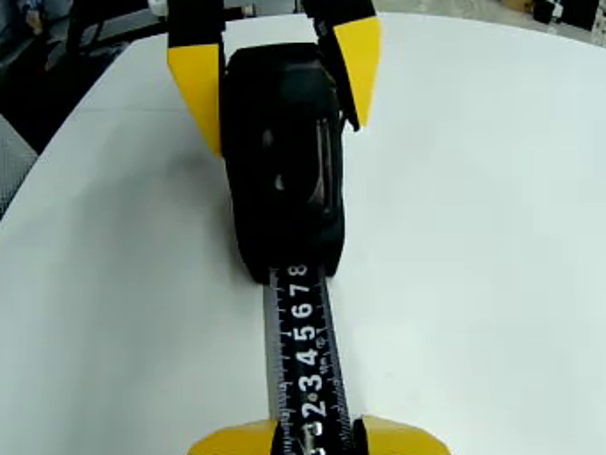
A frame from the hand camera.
1. Give the pixel coordinates of the blade. Return JSON.
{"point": [304, 361]}
2. the point at (x=400, y=212) or the point at (x=303, y=423) nearer to camera
Return JSON.
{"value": "point at (x=303, y=423)"}
3. Tell me the distance between the camera and the case. In inches, please. Return JSON.
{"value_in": 5.2}
